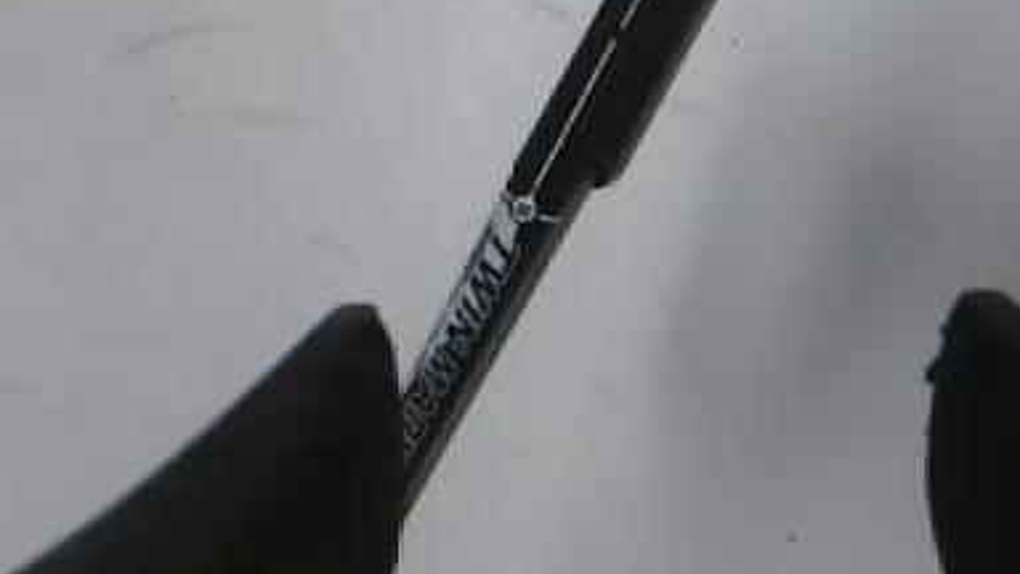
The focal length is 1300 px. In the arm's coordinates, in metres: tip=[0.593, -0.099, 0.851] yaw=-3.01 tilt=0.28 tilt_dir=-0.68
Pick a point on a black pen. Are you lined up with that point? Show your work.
Black pen: at (630, 54)
Where the gripper would land: (749, 215)
Error right in the picture ≈ -0.016 m
Error up in the picture ≈ 0.023 m
Picture right, in the arm's axes = (cos(yaw), sin(yaw)) = (cos(-3.01), sin(-3.01)) = (-0.991, -0.131)
Picture up, in the arm's axes = (-sin(yaw), cos(yaw)) = (0.131, -0.991)
Move = error right × picture right + error up × picture up = -0.016 × (-0.991, -0.131) + 0.023 × (0.131, -0.991) = (0.019, -0.021) m
New position = tip + move = (0.593, -0.099) + (0.019, -0.021) = (0.612, -0.120) m
Distance to move = √(0.019² + (-0.021)²) = 0.028 m
Lined up (within 0.02 m)? 0.028 ≥ 0.02, so no
